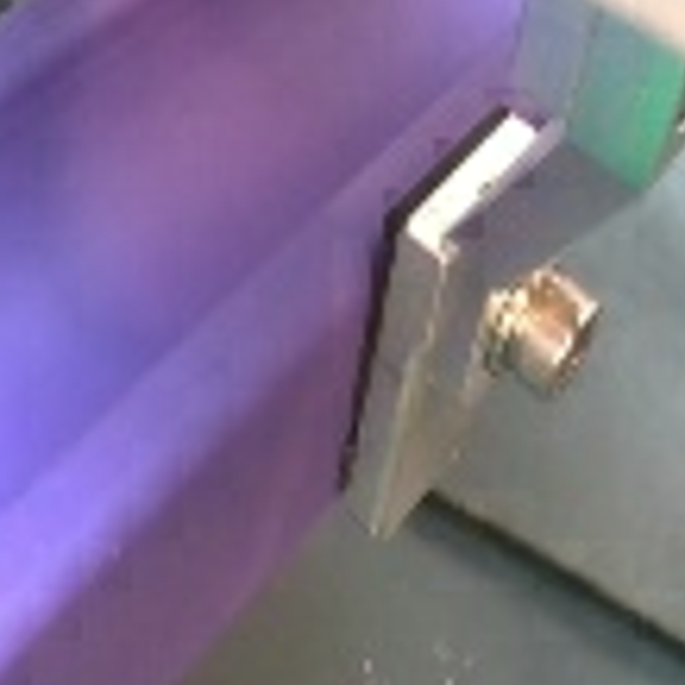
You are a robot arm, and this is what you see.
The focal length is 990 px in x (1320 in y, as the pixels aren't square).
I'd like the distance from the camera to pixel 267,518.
Roughly 5.3 inches.
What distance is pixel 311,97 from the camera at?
Pixel 311,97 sits about 6.1 inches away.
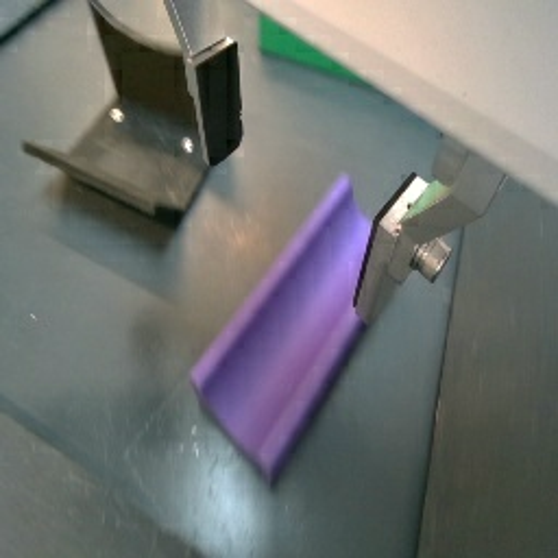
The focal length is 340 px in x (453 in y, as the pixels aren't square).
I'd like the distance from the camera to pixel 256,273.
Roughly 9.9 inches.
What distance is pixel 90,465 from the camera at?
Pixel 90,465 sits about 7.7 inches away.
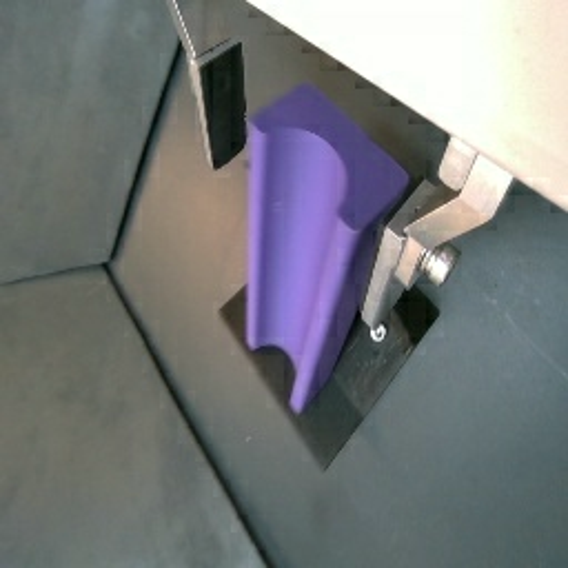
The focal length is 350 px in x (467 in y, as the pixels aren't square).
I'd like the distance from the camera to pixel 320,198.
Roughly 6.0 inches.
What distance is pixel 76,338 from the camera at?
Pixel 76,338 sits about 15.3 inches away.
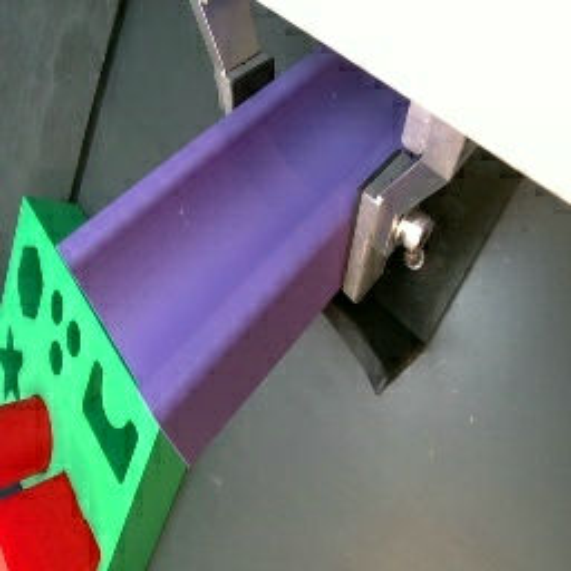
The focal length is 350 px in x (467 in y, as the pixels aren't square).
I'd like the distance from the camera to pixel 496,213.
Roughly 6.2 inches.
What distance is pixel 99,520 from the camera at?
Pixel 99,520 sits about 10.1 inches away.
